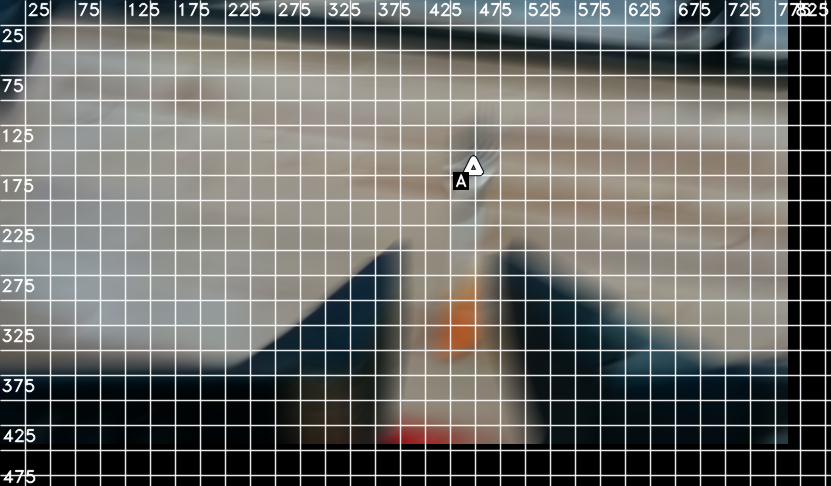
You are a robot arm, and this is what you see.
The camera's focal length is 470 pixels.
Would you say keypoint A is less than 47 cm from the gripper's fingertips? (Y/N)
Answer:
Y.
